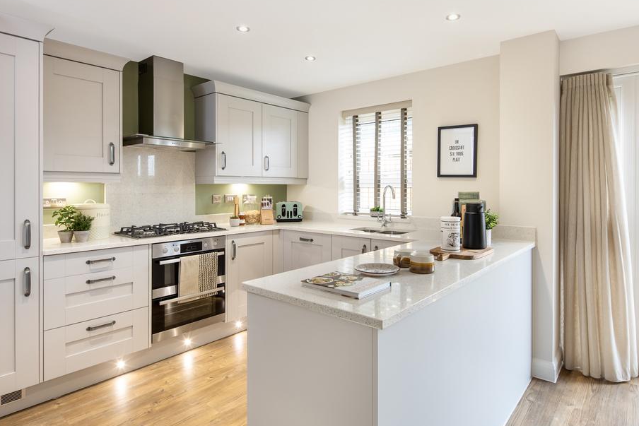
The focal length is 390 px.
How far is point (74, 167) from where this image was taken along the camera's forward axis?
2.85 meters

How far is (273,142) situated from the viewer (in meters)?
4.22

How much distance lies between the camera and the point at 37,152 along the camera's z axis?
2465 millimetres

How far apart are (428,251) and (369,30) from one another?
5.14 ft

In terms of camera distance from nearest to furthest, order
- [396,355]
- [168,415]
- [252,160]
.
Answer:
[396,355] → [168,415] → [252,160]

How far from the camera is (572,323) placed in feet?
9.12

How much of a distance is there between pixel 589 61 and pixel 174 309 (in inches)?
141

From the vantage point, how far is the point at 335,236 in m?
3.58

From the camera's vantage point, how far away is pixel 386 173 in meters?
4.01

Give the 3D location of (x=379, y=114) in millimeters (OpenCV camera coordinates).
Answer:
(626, -1017, 4039)

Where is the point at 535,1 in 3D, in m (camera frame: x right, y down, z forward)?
(1.25, -1.22, 2.24)

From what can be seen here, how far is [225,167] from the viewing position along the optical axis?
378 cm

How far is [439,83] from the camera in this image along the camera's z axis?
11.5 feet

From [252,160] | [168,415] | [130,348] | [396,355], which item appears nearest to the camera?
[396,355]

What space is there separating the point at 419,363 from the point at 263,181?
10.1 feet

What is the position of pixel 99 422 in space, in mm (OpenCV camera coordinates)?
(-1282, 1226, 2324)

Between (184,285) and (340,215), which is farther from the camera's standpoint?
(340,215)

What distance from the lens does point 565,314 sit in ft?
9.24

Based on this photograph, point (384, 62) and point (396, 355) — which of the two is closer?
point (396, 355)

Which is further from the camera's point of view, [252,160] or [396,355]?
[252,160]

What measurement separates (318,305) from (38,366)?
2.21 m

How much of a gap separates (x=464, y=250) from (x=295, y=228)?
1.92 m

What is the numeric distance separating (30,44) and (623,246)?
398 cm
